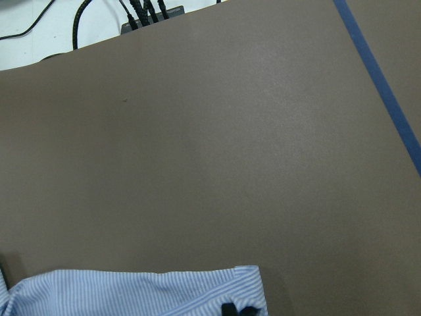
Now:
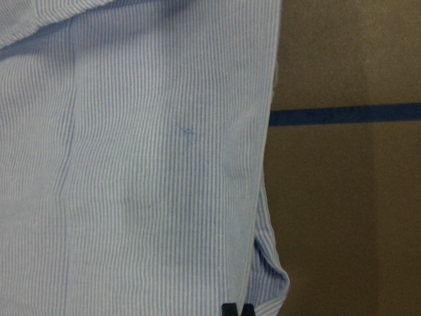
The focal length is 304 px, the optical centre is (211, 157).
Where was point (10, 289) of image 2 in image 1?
out of view
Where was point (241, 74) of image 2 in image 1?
out of view
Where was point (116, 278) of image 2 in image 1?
out of view
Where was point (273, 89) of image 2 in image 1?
out of view
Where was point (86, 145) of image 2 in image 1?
out of view
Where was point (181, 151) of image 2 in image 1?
out of view
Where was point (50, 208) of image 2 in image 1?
out of view
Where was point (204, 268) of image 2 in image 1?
out of view
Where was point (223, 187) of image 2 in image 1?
out of view
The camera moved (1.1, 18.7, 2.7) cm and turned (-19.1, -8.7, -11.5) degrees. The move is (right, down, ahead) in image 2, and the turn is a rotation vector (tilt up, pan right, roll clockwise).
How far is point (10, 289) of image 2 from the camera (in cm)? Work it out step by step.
Same point in image 1: out of view, so can't triangulate
Depth: about 21.3 cm
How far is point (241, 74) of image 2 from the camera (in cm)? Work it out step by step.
Same point in image 1: out of view, so can't triangulate
Depth: about 19.2 cm
